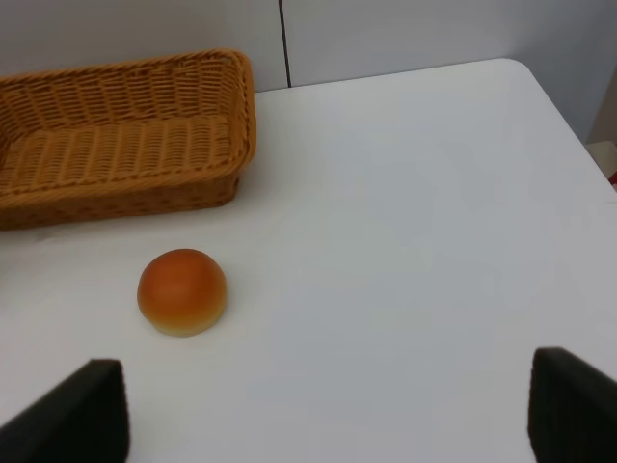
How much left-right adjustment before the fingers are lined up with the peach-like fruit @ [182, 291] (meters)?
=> Just about 0.094m to the left.
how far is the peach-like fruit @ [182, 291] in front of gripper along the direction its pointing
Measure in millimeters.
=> 276mm along the approach axis.
